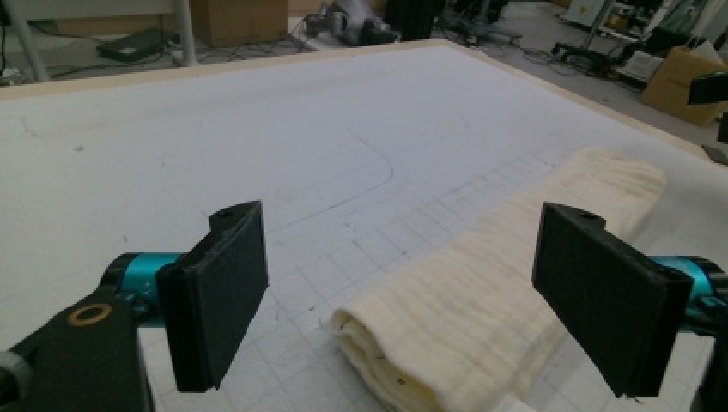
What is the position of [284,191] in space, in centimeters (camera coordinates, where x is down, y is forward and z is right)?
(-1.0, 25.4, -5.5)

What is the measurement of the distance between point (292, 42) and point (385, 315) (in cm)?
254.3

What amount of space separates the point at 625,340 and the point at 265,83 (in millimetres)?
380

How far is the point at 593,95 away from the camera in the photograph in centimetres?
251.1

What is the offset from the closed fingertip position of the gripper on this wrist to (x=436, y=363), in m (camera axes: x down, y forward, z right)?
(0.055, 0.035, 0.020)

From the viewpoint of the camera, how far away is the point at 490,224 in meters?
0.23

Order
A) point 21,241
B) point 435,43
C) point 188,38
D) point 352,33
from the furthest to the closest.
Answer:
point 352,33
point 188,38
point 435,43
point 21,241

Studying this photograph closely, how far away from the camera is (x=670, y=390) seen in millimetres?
182

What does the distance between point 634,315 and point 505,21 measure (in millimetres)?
4425

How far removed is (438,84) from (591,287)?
41.4 cm

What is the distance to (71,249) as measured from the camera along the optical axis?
191 millimetres

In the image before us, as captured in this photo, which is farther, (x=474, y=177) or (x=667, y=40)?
(x=667, y=40)

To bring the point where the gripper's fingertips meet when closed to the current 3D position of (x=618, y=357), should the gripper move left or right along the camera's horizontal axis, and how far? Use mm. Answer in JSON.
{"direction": "right", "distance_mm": 38}

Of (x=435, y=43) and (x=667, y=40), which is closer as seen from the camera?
(x=435, y=43)

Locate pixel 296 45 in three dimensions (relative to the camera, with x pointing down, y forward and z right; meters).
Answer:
(-1.027, 2.375, -0.435)

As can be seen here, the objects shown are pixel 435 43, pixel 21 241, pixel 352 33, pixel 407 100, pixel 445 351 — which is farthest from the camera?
pixel 352 33

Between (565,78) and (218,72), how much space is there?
115.91 inches

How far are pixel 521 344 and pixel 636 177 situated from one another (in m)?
0.21

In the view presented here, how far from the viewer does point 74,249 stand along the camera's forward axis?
0.629 ft

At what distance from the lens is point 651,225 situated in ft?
0.96

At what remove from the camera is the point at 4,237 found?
0.19m

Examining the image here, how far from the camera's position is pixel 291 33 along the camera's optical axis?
2.44 meters

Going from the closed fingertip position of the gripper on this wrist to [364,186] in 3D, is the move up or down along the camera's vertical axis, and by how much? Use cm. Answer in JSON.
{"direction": "up", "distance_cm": 2.2}

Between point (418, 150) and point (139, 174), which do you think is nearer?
point (139, 174)

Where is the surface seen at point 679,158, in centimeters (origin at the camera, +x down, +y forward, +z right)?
(-5.1, 40.1, 34.1)

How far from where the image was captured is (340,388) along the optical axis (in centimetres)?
15.9

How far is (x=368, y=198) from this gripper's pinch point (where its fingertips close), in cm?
15.0
